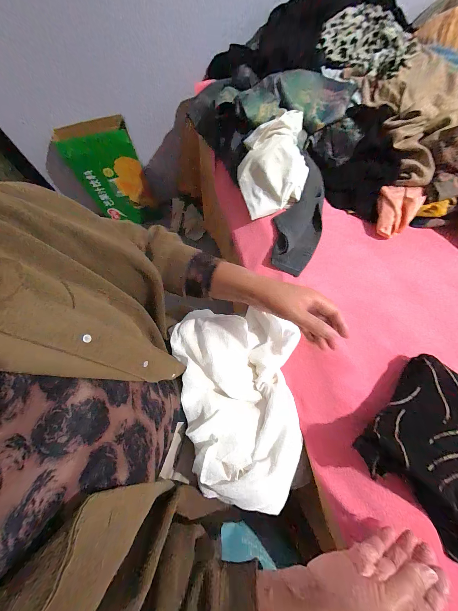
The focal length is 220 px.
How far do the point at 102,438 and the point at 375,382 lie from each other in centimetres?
41.5

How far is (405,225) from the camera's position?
0.49m

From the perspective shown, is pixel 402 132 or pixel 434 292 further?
pixel 402 132

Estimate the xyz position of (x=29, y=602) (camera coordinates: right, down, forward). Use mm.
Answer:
(-104, 155, 115)

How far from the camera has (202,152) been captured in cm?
72.8

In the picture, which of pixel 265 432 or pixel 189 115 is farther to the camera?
pixel 189 115

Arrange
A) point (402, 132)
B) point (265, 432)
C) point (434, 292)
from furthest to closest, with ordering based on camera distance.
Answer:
point (402, 132)
point (434, 292)
point (265, 432)

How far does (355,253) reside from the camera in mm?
498

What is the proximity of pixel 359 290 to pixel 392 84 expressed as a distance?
1.893 ft

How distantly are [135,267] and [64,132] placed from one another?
2.903 ft

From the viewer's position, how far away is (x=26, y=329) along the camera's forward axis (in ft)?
0.59

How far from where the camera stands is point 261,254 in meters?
0.54

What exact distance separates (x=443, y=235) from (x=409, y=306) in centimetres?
22.4

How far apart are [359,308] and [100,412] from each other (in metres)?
0.47

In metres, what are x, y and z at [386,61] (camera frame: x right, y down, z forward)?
(0.418, -0.647, 0.586)

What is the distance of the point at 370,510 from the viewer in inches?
12.94

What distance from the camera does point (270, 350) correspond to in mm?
424

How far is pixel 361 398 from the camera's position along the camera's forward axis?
38.1 centimetres

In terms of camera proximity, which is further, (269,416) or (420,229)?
(420,229)

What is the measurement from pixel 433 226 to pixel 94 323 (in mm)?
725

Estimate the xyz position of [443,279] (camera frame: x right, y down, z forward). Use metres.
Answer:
(0.472, -0.058, 0.485)

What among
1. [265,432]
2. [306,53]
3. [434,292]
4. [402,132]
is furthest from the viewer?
[306,53]

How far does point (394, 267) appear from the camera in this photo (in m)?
0.49
